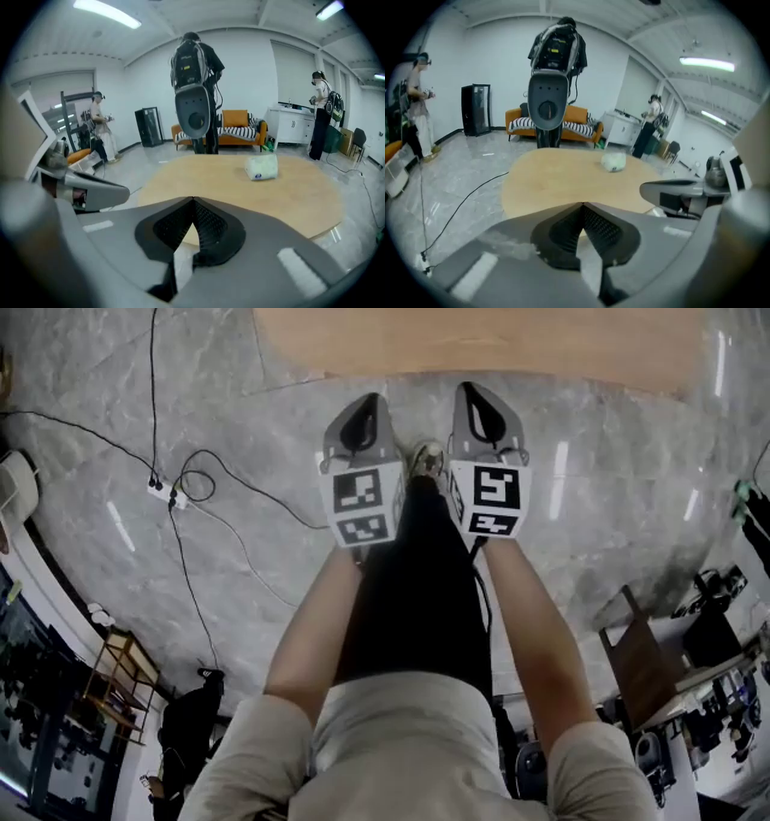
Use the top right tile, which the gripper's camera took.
I'm about to grab the white packet at (x=613, y=161). How wide is it?

11.6 centimetres, roughly.

Which is the closer of the two, the white packet at (x=613, y=161) or the orange sofa at (x=581, y=118)?

The white packet sits closer.

